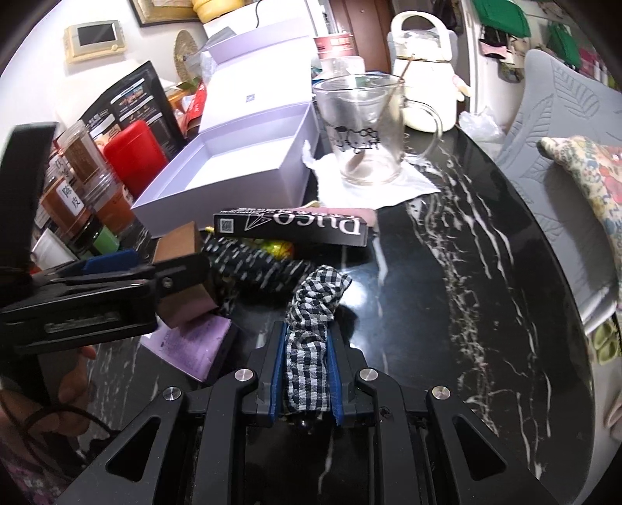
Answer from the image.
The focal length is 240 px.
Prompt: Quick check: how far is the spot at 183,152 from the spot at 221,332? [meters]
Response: roughly 0.337 meters

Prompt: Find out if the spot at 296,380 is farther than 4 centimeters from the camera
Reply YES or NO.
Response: YES

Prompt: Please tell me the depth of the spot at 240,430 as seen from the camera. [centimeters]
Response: roughly 5.4 centimeters

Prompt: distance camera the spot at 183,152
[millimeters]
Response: roughly 337 millimeters

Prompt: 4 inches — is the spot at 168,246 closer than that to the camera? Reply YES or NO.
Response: NO

